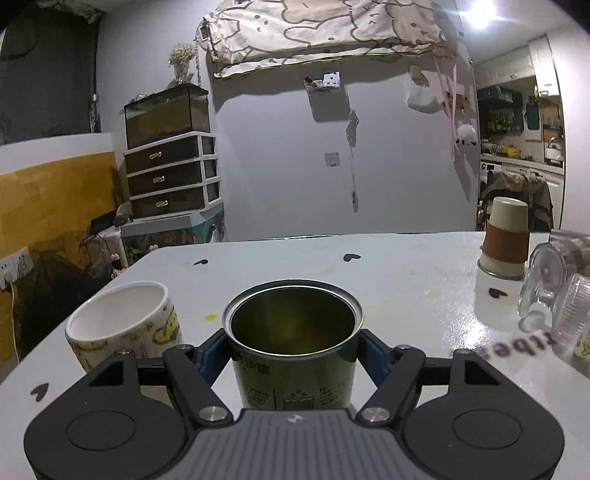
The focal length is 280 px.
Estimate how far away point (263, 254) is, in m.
0.47
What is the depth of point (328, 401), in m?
0.13
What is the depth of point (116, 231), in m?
0.90
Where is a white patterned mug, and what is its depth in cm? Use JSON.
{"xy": [136, 325], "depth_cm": 10.6}
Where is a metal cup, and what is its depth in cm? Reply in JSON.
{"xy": [291, 332], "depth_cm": 16.9}
